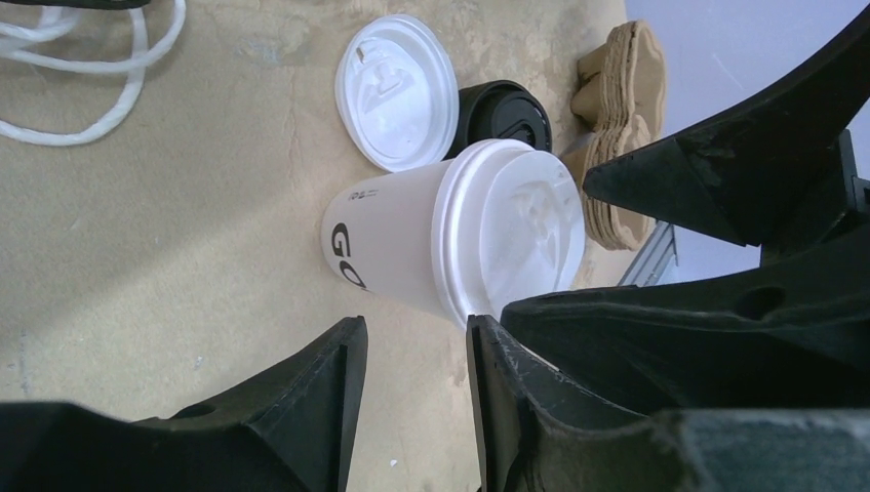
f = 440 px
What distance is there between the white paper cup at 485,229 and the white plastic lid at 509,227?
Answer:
1.4 cm
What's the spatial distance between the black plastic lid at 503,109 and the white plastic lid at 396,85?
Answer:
7.3 cm
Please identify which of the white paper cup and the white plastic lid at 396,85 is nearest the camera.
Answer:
the white paper cup
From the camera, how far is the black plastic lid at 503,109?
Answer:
29.5 cm
